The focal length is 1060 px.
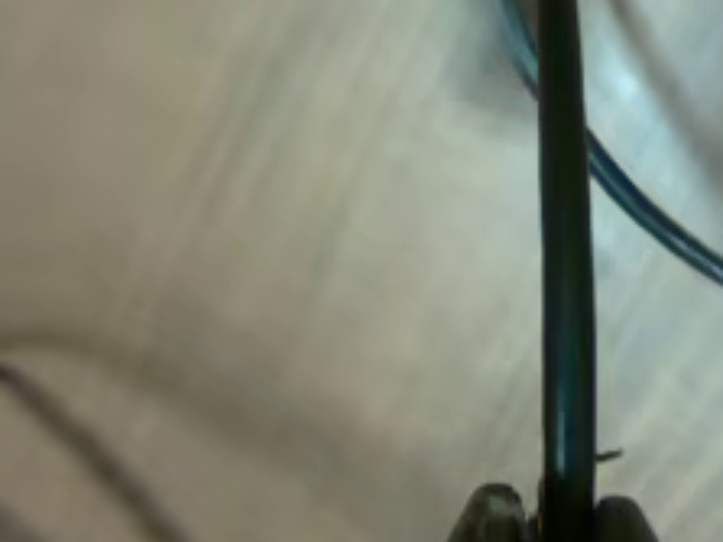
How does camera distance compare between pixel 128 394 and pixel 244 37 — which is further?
pixel 128 394

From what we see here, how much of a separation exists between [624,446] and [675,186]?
65 millimetres

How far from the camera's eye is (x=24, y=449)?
32.2cm

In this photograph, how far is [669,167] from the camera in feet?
0.74

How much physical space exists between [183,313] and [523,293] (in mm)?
91

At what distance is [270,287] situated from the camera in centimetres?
27.6

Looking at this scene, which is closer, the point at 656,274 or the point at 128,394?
the point at 656,274

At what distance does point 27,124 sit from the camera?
291 millimetres

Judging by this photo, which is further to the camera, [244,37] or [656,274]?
[244,37]

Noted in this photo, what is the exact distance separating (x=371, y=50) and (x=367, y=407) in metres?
0.09

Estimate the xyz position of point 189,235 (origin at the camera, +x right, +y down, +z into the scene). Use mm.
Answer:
(-42, -10, 281)

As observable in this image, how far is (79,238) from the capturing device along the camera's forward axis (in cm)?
29.5

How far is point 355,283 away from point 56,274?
85mm

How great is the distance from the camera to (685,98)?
221mm

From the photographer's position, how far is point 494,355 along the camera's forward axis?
25.7 cm

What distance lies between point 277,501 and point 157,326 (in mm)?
56

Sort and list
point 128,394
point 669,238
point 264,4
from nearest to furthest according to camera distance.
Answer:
point 669,238 → point 264,4 → point 128,394

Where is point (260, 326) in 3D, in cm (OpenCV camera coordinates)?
(-2.4, 1.3, 28.1)

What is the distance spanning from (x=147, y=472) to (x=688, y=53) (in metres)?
0.18

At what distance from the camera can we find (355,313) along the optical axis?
269 mm

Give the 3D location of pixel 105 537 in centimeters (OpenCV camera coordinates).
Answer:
(-6.8, 7.2, 32.0)

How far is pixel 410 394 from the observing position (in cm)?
26.9

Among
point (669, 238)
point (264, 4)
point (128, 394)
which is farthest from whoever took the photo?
point (128, 394)
